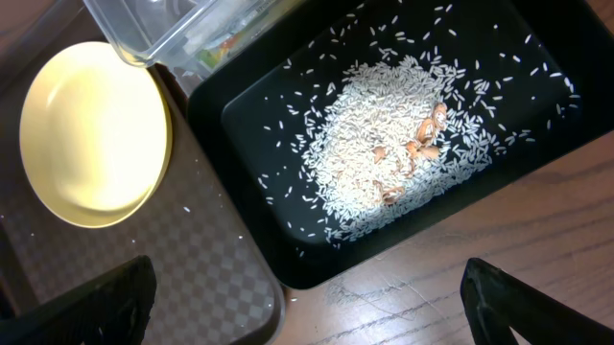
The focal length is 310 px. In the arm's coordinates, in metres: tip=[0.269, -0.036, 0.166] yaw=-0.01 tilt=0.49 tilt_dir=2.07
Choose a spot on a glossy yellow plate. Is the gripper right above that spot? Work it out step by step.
Glossy yellow plate: at (94, 127)
Spot straight below the gripper: (357, 211)
Gap right in the image ~ -0.276 m
Gap up in the image ~ 0.078 m
Image right, in the arm's axes = (cos(yaw), sin(yaw)) = (cos(-0.01), sin(-0.01)) = (1.000, -0.010)
Image up, in the arm's axes = (-sin(yaw), cos(yaw)) = (0.010, 1.000)
Move = gap right * image right + gap up * image up = -0.276 * (1.000, -0.010) + 0.078 * (0.010, 1.000) = (-0.275, 0.081) m
Target = tip + move = (0.269, -0.036) + (-0.275, 0.081) = (-0.006, 0.045) m
Length of the move = sqrt((-0.275)**2 + 0.081**2) = 0.287 m
Lined up (within 0.02 m)? 0.287 >= 0.02, so no
